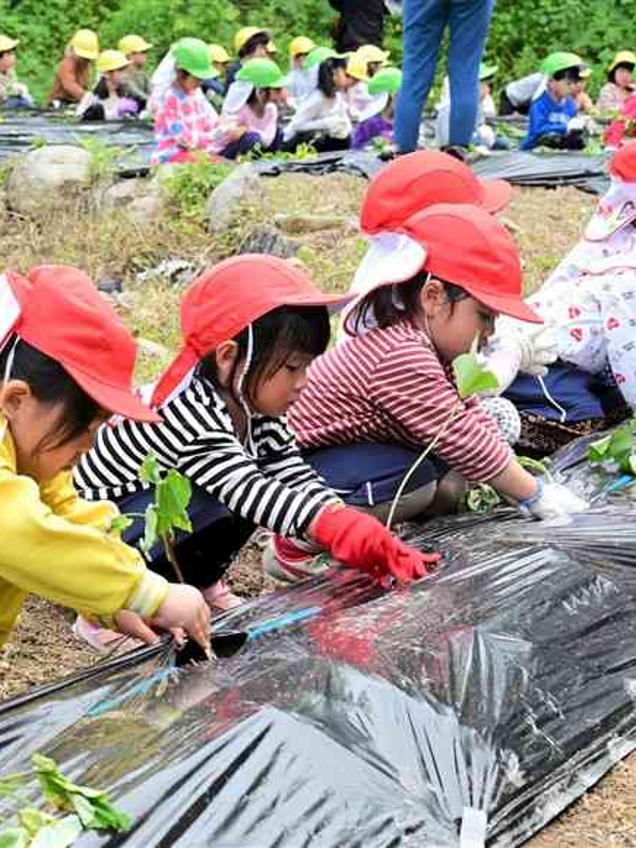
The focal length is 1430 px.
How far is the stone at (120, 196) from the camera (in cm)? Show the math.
Edge pixels: (98, 197), (142, 191)
Real span ~ 22.5 cm
Span in pixels = sqrt((142 - 98)**2 + (197 - 191)**2) = 44 px
Distance from the camera = focal length * real span / span in pixels = 1430 * 22.5 / 44 = 731.2 cm
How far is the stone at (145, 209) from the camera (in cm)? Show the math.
Edge pixels: (126, 209), (163, 209)
Real span ~ 18.0 cm
Span in pixels = 163 - 126 = 37 px
Distance from the camera = focal length * real span / span in pixels = 1430 * 18.0 / 37 = 695.7 cm
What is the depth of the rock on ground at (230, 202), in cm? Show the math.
Edge pixels: (205, 215), (261, 177)
Real span ~ 32.0 cm
Span in pixels = sqrt((261 - 205)**2 + (215 - 177)**2) = 68 px
Distance from the camera = focal length * real span / span in pixels = 1430 * 32.0 / 68 = 672.9 cm
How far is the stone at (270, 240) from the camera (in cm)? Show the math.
Edge pixels: (240, 242), (297, 249)
Real span ~ 25.8 cm
Span in pixels = sqrt((297 - 240)**2 + (249 - 242)**2) = 57 px
Distance from the camera = focal length * real span / span in pixels = 1430 * 25.8 / 57 = 647.3 cm
